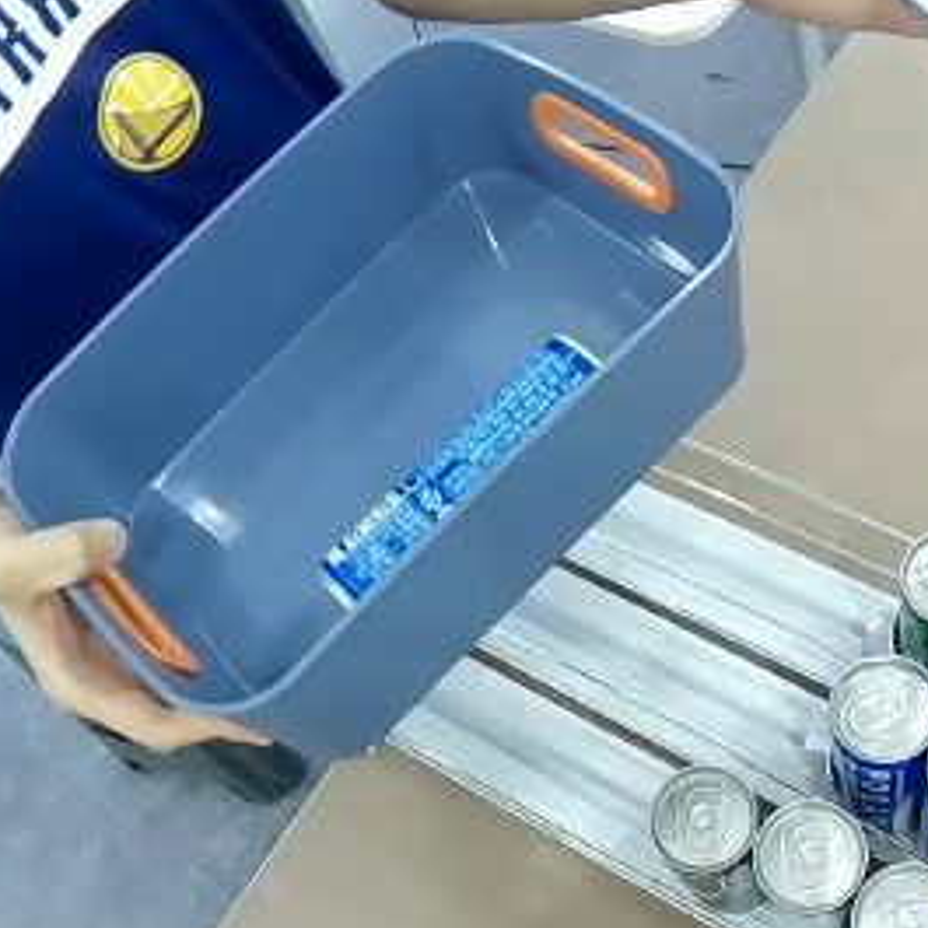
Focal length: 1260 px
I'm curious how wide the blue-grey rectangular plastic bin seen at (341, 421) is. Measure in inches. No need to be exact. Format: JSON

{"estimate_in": 12}

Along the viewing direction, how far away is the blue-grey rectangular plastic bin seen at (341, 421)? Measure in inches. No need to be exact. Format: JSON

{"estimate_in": 23}

